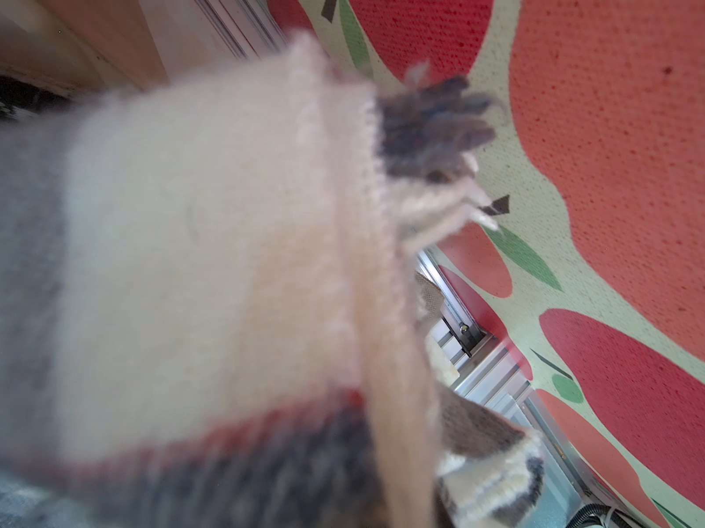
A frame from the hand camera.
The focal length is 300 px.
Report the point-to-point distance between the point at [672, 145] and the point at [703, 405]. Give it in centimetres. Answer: around 13.8 cm
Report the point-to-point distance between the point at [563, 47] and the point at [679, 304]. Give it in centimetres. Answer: around 10.8 cm
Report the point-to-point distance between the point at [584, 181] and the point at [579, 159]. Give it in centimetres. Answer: around 1.0 cm
